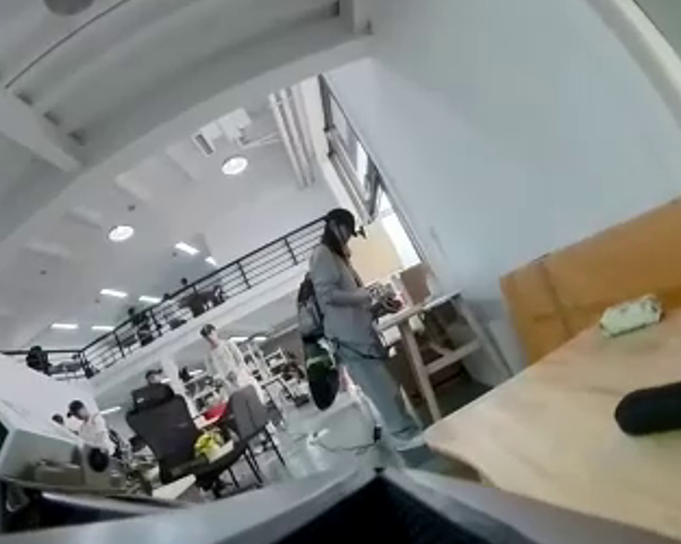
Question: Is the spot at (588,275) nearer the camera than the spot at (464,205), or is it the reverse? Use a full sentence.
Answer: Depth-wise, of the spot at (588,275) and the spot at (464,205), the nearer is the spot at (588,275).

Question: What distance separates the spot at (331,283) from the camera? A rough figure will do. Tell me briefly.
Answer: The depth of the spot at (331,283) is 1844 millimeters.

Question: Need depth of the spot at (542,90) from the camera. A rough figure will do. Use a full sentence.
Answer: In camera coordinates, the spot at (542,90) has a depth of 885 millimeters.

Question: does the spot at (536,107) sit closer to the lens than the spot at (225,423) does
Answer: yes

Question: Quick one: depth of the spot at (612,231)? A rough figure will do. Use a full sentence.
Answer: In camera coordinates, the spot at (612,231) has a depth of 797 millimeters.

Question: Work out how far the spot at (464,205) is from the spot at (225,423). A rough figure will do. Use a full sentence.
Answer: The 3D distance between the spot at (464,205) and the spot at (225,423) comes to 2341 millimeters.

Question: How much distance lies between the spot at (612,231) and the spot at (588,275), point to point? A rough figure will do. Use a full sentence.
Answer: The distance of the spot at (612,231) from the spot at (588,275) is about 210 millimeters.

